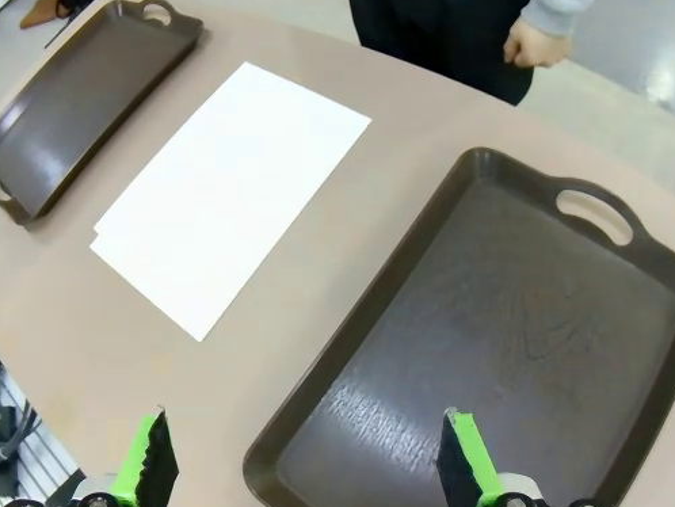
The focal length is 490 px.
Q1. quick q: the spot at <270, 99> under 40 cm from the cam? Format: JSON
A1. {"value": false}

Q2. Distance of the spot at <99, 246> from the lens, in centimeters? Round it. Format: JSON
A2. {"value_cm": 55}

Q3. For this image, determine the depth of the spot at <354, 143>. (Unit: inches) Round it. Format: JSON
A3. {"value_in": 21}

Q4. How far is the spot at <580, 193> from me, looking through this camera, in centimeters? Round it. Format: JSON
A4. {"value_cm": 45}

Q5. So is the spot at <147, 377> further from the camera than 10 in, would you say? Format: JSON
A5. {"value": true}

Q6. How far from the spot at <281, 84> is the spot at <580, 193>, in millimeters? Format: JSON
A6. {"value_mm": 373}

